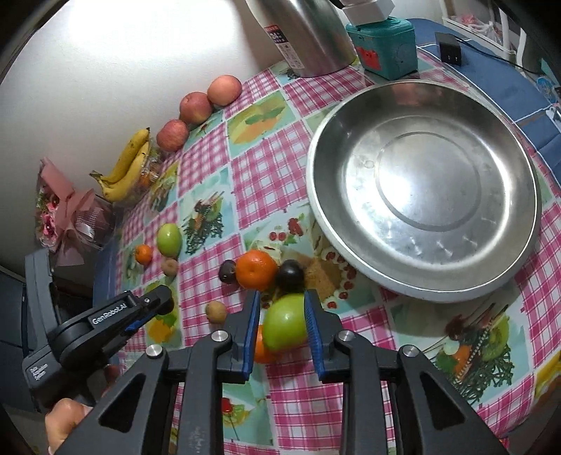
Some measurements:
depth of the tangerine near (256, 270)
A: 0.85 m
B: 1.82 m
C: 0.19 m
D: 0.40 m
C: 0.19 m
depth of the green apple near (284, 326)
A: 0.60 m
B: 0.07 m
C: 0.29 m
D: 0.14 m
D: 0.14 m
depth of pixel (284, 323)
A: 0.24 m
B: 0.14 m
C: 0.05 m
D: 0.09 m
B: 0.14 m
